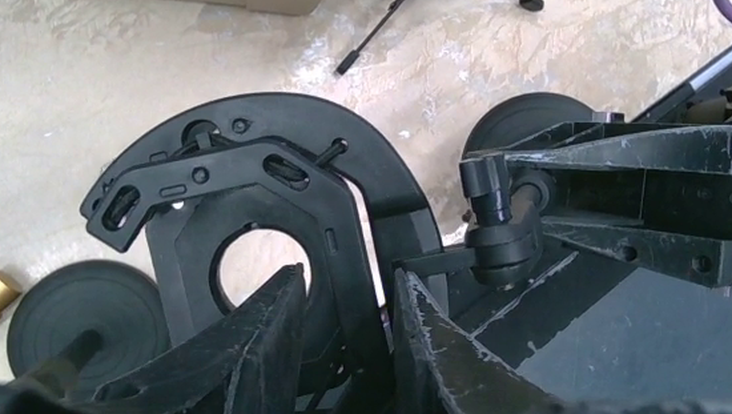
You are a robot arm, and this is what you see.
So how far away from us is point (680, 163) in this picture in millimeters?
257mm.
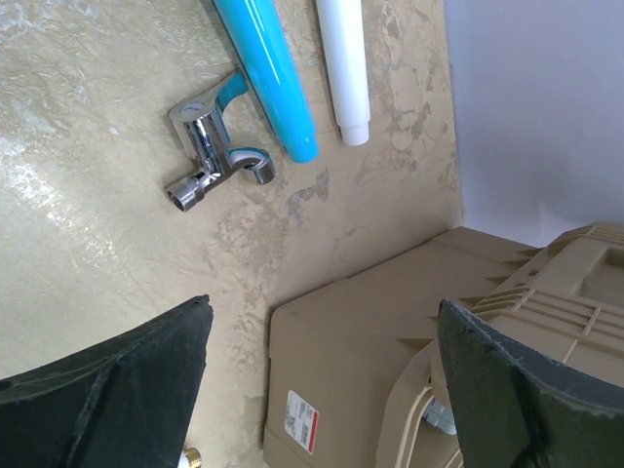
So how far away from us is point (381, 143) in this picture in millimeters?
452mm.
